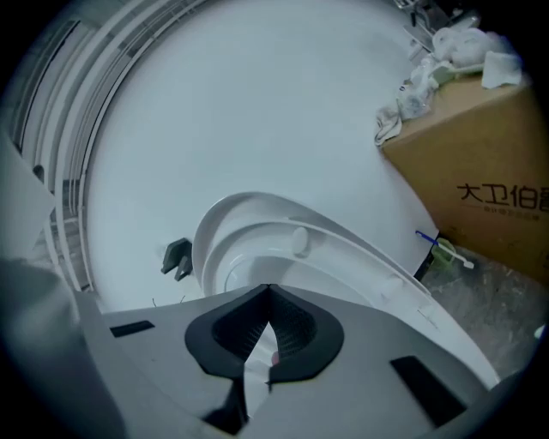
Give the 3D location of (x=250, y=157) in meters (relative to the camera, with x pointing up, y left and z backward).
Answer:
(0.214, 0.073, -0.406)

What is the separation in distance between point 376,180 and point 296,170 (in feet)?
0.963

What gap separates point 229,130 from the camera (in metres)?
0.395

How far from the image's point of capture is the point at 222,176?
425mm

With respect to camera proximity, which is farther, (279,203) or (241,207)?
(241,207)

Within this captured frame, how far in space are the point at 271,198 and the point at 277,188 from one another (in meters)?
0.178

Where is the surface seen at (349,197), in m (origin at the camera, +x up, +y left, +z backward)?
(0.081, -0.261, -0.401)

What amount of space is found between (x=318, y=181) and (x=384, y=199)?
0.267 meters

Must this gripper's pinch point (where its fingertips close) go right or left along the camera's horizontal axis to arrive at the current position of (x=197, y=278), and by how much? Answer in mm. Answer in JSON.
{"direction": "left", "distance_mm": 184}

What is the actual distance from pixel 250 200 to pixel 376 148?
1.585 ft

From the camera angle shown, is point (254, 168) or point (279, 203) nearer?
point (279, 203)

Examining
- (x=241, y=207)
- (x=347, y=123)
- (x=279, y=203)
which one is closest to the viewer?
(x=279, y=203)

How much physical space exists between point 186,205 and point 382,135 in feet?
2.535

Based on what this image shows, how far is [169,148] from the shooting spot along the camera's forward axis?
421 millimetres

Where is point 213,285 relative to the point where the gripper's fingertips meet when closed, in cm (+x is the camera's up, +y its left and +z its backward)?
(-11.6, 14.9, -19.7)

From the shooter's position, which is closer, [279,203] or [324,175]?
[279,203]

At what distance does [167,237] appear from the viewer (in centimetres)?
48.9

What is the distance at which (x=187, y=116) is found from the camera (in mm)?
392

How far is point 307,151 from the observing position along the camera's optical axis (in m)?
0.388

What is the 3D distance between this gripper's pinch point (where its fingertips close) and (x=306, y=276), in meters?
0.181

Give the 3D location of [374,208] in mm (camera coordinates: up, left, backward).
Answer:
(45, -366, -399)

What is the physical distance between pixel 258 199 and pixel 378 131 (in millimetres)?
501

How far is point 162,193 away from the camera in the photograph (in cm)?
45.6

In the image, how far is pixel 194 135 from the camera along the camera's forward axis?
405 millimetres

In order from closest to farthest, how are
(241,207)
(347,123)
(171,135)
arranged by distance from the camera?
(241,207), (347,123), (171,135)

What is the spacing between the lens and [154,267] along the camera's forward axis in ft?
1.737

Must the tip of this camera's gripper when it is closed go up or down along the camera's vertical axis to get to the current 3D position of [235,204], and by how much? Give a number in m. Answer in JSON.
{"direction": "up", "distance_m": 0.091}
